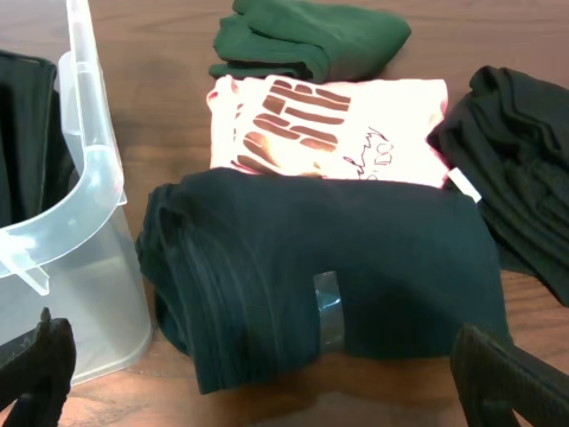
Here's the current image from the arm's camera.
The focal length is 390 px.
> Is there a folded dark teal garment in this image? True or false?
true
